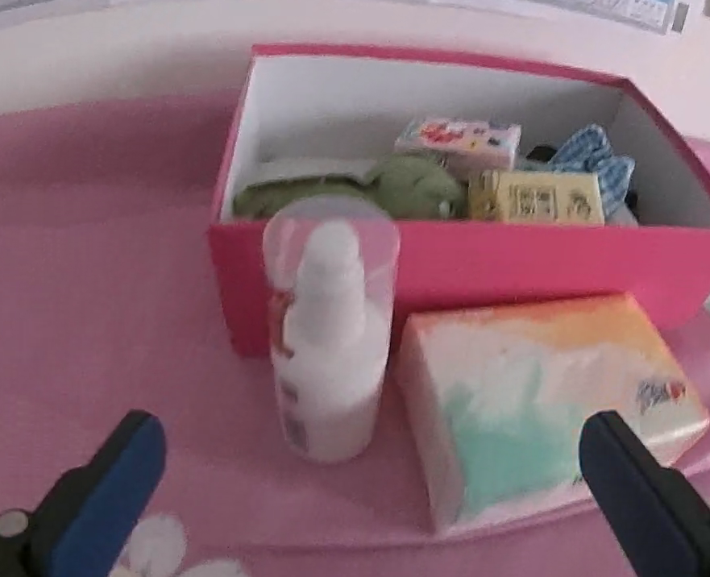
So which is further, pixel (653, 496) or pixel (429, 576)?
[A] pixel (653, 496) [B] pixel (429, 576)
B

the depth at pixel (106, 238)?
[A] 24 in [B] 12 in [C] 47 in
B

Camera distance of pixel (221, 288)?
[A] 8 in [B] 5 in
A

How much distance lies between pixel (427, 194) and pixel (221, 288), point to point?
[A] 2 in [B] 3 in [C] 7 in [D] 4 in
D

Compute the depth of pixel (427, 194) in camera coordinates.
[A] 19 in [B] 5 in [C] 3 in [D] 10 in
D

